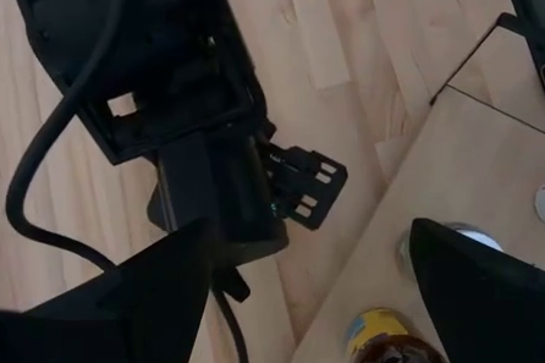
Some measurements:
What lateral offset do the fingertips have to make up to be aligned with the amber yellow-capped bottle at column 395, row 361? -> 65 millimetres to the right or so.
From the wrist camera's point of view, how high or low is the amber yellow-capped bottle at column 395, row 361 relative to the gripper's aim? -> Jog 156 millimetres down.
